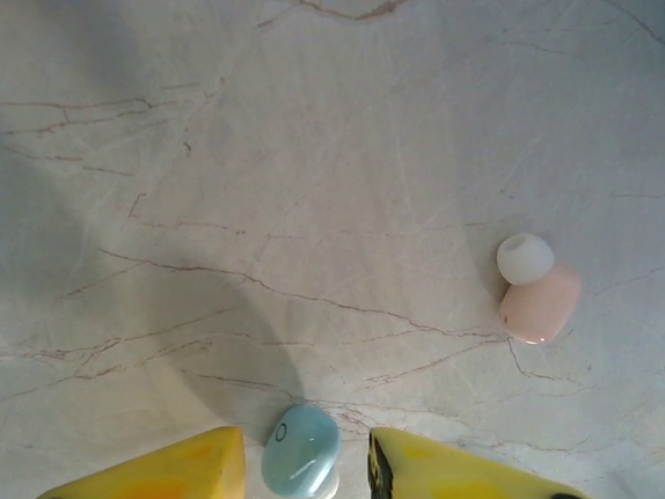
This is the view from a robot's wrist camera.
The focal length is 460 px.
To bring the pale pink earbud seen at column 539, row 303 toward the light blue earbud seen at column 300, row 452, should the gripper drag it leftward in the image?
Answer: yes
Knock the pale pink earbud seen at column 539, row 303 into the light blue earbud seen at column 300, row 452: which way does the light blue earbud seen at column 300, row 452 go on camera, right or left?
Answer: left
